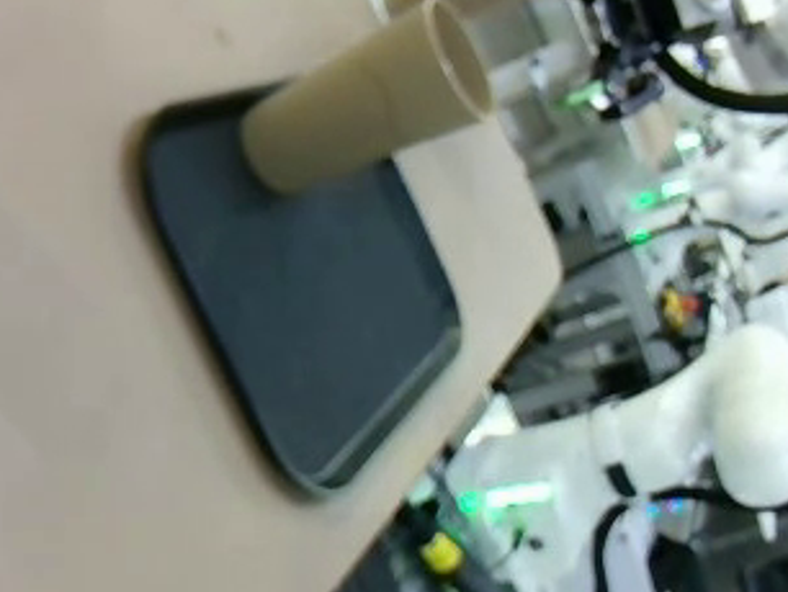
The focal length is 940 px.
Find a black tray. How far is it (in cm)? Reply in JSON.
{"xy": [320, 294], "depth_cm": 65.8}
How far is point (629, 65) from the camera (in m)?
0.69
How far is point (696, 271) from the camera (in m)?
2.57
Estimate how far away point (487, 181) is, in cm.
104.6
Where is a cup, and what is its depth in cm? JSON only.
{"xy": [410, 86], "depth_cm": 55.2}
